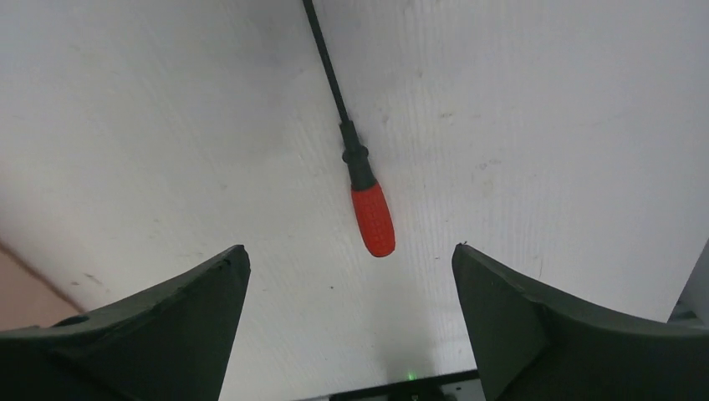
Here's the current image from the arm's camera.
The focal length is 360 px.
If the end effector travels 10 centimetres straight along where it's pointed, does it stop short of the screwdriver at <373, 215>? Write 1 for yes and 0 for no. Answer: 0
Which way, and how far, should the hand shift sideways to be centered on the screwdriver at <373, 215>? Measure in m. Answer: right 0.013
